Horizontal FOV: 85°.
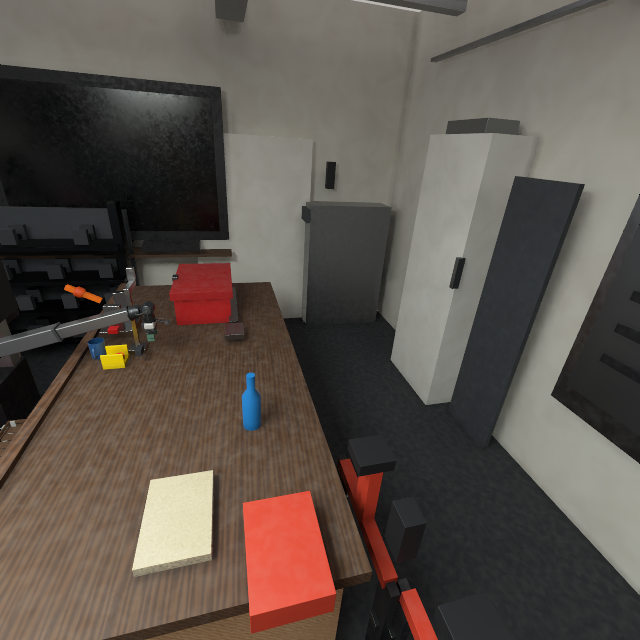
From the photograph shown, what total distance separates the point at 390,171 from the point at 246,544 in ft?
14.226

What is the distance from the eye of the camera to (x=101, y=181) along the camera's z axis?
11.655 feet

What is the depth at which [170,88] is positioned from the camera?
3.362 metres

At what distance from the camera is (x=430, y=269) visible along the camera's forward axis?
3.122 meters

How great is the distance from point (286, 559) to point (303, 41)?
4401 millimetres

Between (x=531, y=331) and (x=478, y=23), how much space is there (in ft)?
8.478

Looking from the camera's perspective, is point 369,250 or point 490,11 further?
point 369,250

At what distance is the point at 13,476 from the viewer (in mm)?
1413

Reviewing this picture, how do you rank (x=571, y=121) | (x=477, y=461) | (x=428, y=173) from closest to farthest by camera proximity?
1. (x=571, y=121)
2. (x=477, y=461)
3. (x=428, y=173)

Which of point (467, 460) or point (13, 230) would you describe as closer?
point (467, 460)

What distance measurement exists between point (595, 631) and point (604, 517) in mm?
607

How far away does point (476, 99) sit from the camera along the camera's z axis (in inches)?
117.08

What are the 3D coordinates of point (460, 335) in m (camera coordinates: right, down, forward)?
(1.228, 0.135, 3.046)

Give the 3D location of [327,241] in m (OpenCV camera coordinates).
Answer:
(0.090, -0.945, 4.196)

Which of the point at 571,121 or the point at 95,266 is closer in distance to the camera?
the point at 571,121

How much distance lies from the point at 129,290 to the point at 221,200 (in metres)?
2.158

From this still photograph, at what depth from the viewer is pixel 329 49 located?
3679mm

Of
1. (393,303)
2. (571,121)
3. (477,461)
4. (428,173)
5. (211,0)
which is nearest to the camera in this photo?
(571,121)

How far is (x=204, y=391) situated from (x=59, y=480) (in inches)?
28.60

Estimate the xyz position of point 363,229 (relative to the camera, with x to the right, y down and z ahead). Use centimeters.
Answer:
(52.9, -110.1, 424.1)

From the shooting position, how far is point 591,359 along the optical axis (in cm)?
195.6

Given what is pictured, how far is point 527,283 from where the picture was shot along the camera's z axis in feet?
7.656

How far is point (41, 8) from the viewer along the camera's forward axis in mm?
3033
